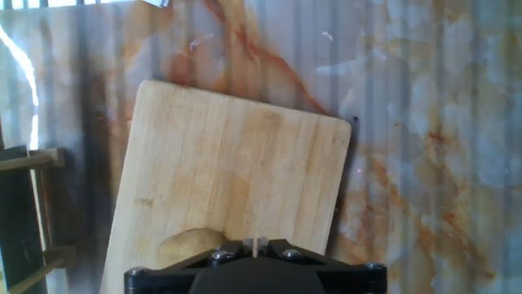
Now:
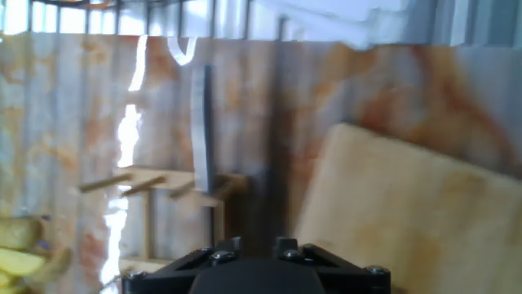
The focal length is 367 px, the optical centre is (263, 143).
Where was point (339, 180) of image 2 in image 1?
[151, 136]
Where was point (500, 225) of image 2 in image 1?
[300, 155]
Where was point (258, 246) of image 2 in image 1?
[86, 217]
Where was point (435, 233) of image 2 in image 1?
[245, 172]
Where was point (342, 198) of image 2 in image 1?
[157, 153]
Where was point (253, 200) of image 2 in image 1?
[74, 171]
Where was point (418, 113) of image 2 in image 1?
[219, 64]
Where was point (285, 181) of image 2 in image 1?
[103, 147]
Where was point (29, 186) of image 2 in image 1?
out of view
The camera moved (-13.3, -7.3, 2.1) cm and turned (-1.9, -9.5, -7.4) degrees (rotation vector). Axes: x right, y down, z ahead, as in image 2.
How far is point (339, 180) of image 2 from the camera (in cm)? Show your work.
Match in image 1: (151, 136)
Lens distortion: small
Corrected for the turn = (151, 136) rotated by (1.9, 9.5, 7.4) degrees = (217, 114)
Disparity in x = 217 - 339 = -122 px
Pixels from centre = 217 - 263 = -46 px
Depth = (focal length * move right - pixels from centre * move ahead) / disparity = (367 * (-13.3) - (-46) * 2.1) / (-122) = (-4881.1 - (-96.6)) / (-122) = -4784.5 / (-122) = 39.2 cm
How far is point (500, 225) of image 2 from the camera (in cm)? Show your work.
Match in image 1: (300, 155)
Lens distortion: small
Corrected for the turn = (300, 155) rotated by (1.9, 9.5, 7.4) degrees = (362, 152)
Disparity in x = 362 - 500 = -138 px
Pixels from centre = 362 - 263 = 99 px
Depth = (focal length * move right - pixels from centre * move ahead) / disparity = (367 * (-13.3) - 99 * 2.1) / (-138) = (-4881.1 - 207.9) / (-138) = -5089 / (-138) = 36.9 cm
